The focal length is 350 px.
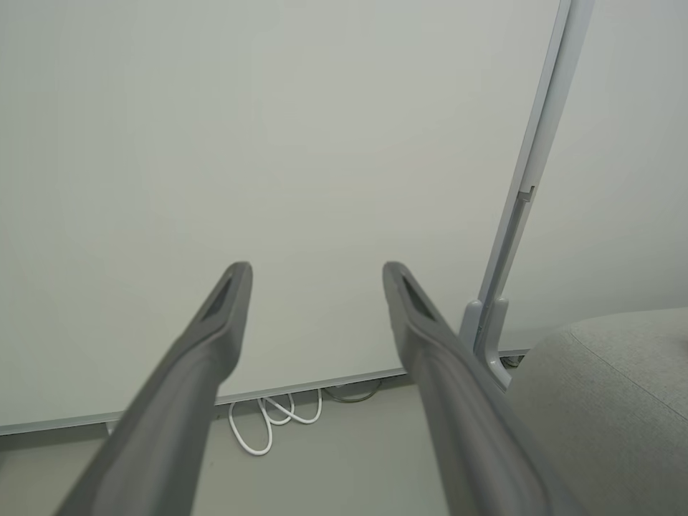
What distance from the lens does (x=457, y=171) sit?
0.65m

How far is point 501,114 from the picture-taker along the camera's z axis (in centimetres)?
62.6

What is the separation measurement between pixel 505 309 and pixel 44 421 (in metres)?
0.95

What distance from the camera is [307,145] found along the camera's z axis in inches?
21.02

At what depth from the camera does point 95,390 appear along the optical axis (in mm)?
577

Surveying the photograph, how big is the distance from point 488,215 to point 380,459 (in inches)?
20.62

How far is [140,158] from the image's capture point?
1.517 ft

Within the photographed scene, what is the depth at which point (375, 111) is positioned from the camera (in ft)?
1.79

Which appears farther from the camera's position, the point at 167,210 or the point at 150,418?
the point at 167,210

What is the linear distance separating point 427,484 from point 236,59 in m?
0.76

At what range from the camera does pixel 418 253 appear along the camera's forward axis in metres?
0.69

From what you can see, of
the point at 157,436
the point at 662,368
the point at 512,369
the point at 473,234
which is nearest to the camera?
the point at 157,436

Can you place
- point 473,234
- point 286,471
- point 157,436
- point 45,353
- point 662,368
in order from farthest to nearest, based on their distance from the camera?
1. point 473,234
2. point 286,471
3. point 45,353
4. point 662,368
5. point 157,436

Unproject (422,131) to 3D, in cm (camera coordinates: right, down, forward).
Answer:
(13.2, -21.4, 58.8)

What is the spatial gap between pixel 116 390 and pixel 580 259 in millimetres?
1036

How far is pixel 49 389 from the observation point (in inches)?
21.64

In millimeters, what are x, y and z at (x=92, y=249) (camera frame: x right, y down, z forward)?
(-367, -12, 488)

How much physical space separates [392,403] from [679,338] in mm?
532

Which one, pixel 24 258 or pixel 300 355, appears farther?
pixel 300 355

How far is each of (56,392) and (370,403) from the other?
0.61 m

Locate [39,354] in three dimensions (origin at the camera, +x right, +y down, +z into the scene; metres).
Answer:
(-0.480, 0.153, 0.521)

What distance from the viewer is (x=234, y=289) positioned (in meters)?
0.09
